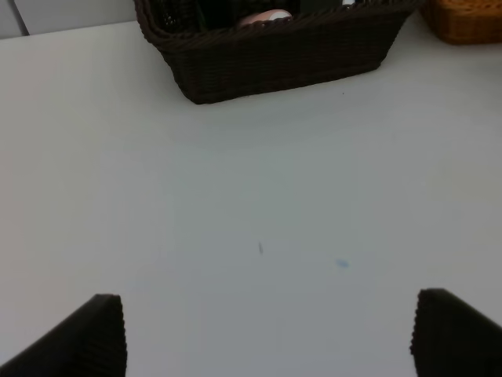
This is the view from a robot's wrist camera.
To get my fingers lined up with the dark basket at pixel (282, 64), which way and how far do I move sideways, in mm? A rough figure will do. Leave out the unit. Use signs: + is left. -27
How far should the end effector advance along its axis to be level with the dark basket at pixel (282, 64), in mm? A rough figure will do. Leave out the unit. 398
